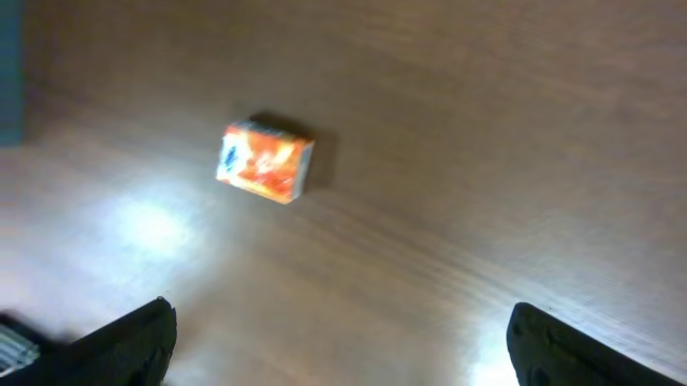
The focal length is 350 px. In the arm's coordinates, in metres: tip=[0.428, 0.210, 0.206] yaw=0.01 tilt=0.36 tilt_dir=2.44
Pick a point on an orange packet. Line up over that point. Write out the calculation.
Orange packet: at (263, 154)
Going straight down, the gripper lands at: (409, 186)
Offset right in the picture ~ -0.122 m
Offset up in the picture ~ 0.025 m
Picture right, in the arm's axes = (cos(yaw), sin(yaw)) = (cos(0.01), sin(0.01)) = (1.000, 0.010)
Picture up, in the arm's axes = (-sin(yaw), cos(yaw)) = (-0.010, 1.000)
Move = offset right * picture right + offset up * picture up = -0.122 * (1.000, 0.010) + 0.025 * (-0.010, 1.000) = (-0.122, 0.024) m
Target = tip + move = (0.428, 0.210) + (-0.122, 0.024) = (0.306, 0.234) m
Length of the move = sqrt((-0.122)**2 + 0.024**2) = 0.124 m
Lined up already (within 0.02 m)? 0.124 >= 0.02, so no
